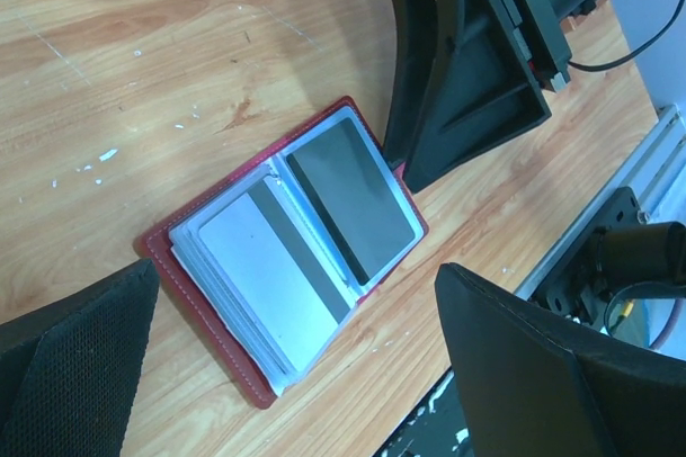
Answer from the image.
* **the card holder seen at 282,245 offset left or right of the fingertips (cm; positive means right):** -0.9
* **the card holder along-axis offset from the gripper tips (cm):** 6.3
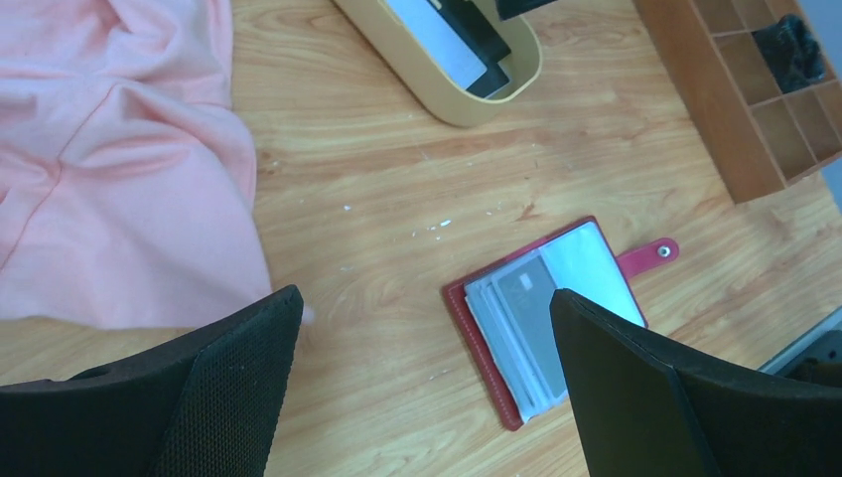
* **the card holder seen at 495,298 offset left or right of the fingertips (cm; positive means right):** 4.3
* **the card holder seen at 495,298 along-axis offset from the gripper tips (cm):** 7.1
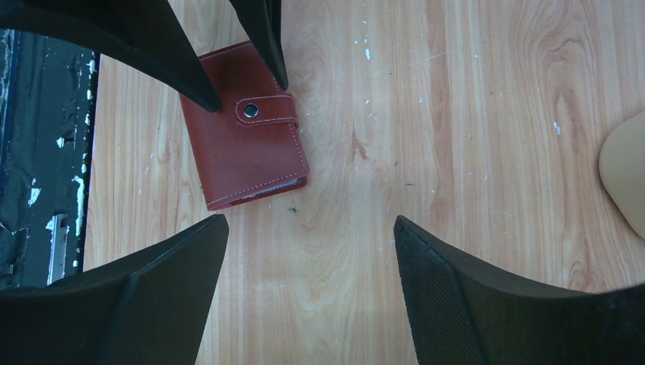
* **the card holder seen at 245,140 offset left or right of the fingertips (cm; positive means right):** -4.5
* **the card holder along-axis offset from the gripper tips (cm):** 8.3
